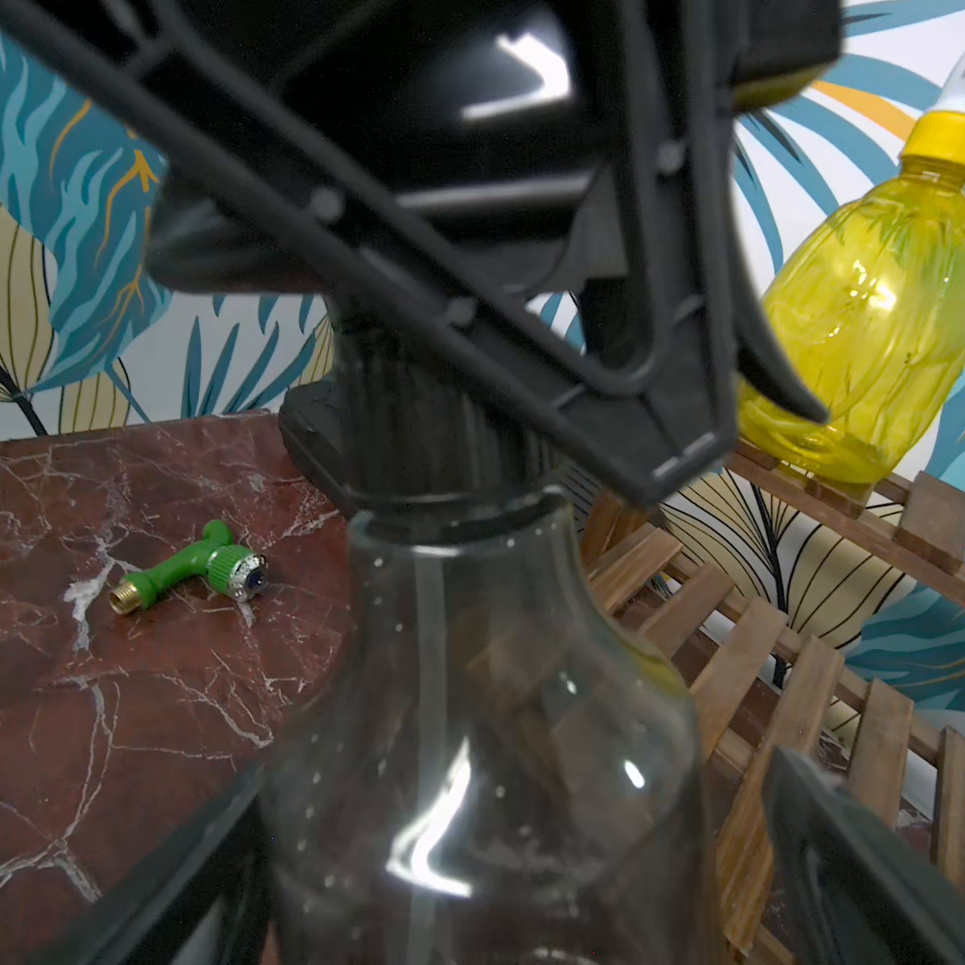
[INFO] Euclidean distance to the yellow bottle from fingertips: 22.3 centimetres
